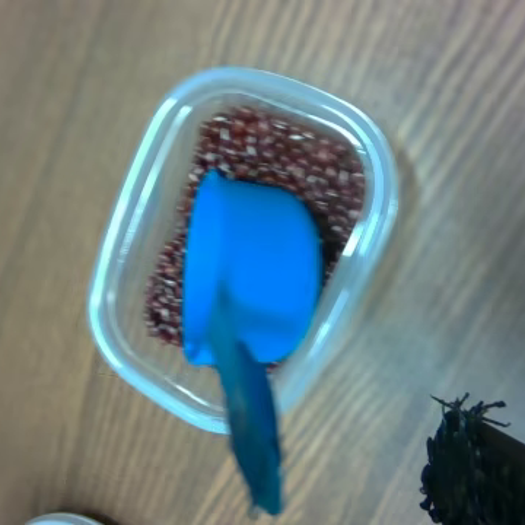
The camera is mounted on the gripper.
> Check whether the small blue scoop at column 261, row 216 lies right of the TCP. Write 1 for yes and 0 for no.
1
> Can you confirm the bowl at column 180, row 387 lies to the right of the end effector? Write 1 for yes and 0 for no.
0
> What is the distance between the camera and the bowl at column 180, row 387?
23.6 cm.
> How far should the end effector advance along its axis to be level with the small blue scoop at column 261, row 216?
12.5 cm.
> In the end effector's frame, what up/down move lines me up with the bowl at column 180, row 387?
Down 8.5 cm.
